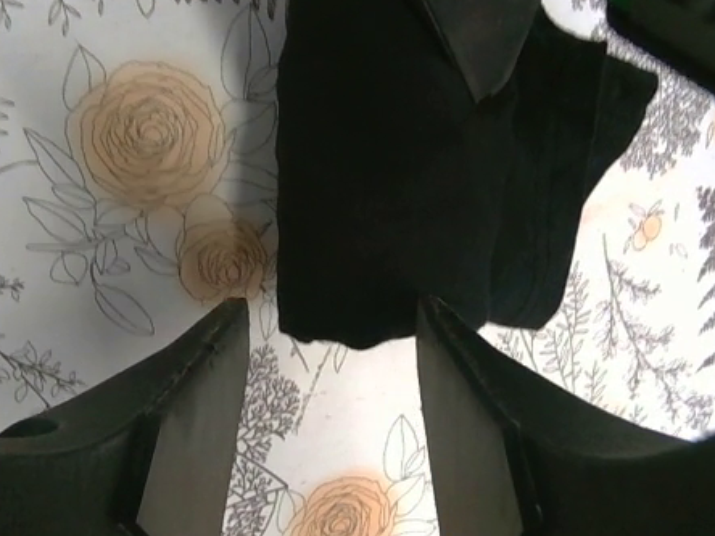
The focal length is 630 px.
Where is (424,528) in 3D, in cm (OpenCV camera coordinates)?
(2.5, 9.7, 24.2)

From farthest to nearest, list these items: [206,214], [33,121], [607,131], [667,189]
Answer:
[667,189] > [607,131] > [206,214] > [33,121]

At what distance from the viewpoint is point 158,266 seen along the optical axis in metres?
0.176

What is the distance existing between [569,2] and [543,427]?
0.591 ft

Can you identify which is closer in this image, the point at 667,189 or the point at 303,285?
the point at 303,285

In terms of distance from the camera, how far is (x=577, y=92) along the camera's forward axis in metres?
0.189

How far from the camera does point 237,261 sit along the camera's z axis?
0.607ft

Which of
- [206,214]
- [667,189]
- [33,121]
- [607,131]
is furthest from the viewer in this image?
[667,189]

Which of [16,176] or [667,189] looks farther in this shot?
[667,189]

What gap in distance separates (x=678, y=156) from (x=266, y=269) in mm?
171

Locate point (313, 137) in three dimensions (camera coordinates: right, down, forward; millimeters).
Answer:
(-11, -33, 160)

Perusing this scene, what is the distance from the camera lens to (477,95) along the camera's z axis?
0.568 ft

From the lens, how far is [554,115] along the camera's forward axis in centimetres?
19.1

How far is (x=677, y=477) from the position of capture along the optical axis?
0.042 meters

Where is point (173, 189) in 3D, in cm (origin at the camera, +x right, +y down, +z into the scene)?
(-5.1, -2.2, 17.2)

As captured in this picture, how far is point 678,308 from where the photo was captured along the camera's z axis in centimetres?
27.1

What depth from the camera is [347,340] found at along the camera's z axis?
172 mm

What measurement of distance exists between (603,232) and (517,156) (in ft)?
0.229

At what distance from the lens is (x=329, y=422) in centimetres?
21.3

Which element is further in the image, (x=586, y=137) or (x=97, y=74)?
(x=586, y=137)

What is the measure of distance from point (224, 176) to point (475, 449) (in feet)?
0.382

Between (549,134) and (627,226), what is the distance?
0.248 feet

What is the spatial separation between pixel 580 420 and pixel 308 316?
0.099 meters
